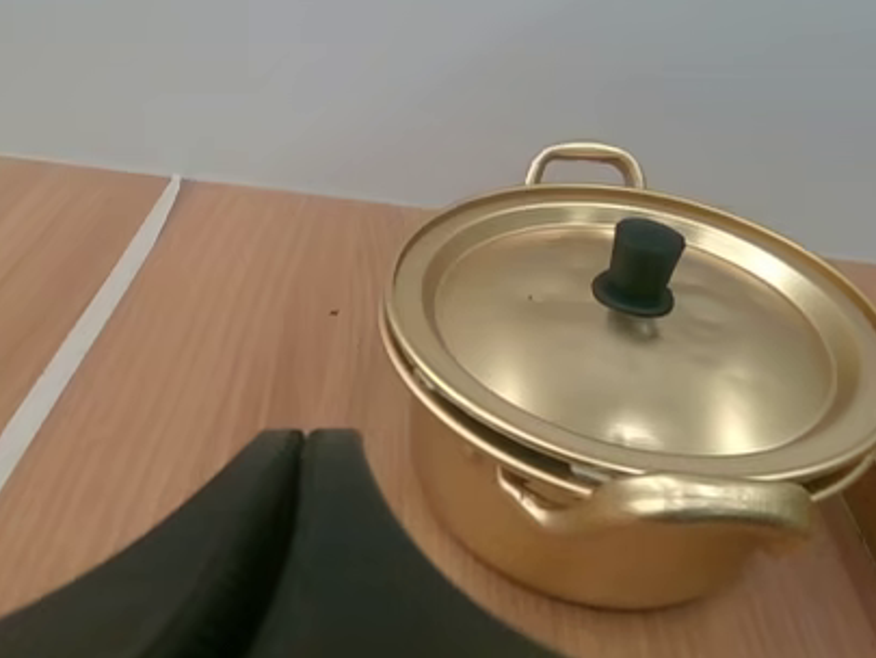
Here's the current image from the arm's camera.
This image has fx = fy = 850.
Question: To push the black knob aside, should the gripper travel along the right or left part of the frame?
Answer: right

Question: If the black knob must end up exactly halfway across the photo, which way does it travel, left or right?
Answer: left

Question: If the pot @ 636,408 were nudged toward the picture's centre line, which way would it travel, left or right?
Answer: left

